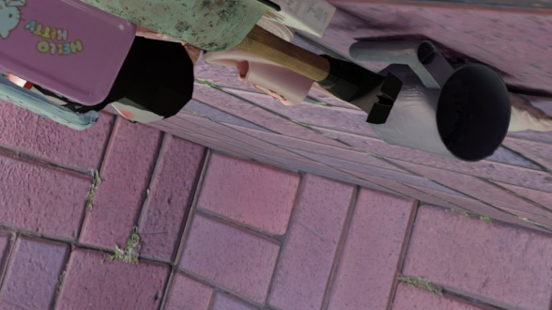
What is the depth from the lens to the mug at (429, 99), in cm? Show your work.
Edge pixels: (349, 53), (508, 91)
Actual span parallel to the image plane ≈ 14.5 cm
Span in the image = √((508 - 349)² + (91 - 53)²) = 163 px
Focal length ≈ 860 px
Distance = focal length × actual span / span in the image = 860 × 14.5 / 163 = 76.5 cm
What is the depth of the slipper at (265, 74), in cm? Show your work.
Edge pixels: (208, 52), (301, 103)
Actual span parallel to the image plane ≈ 11.7 cm
Span in the image = √((301 - 208)² + (103 - 52)²) = 106 px
Distance = focal length × actual span / span in the image = 860 × 11.7 / 106 = 94.9 cm
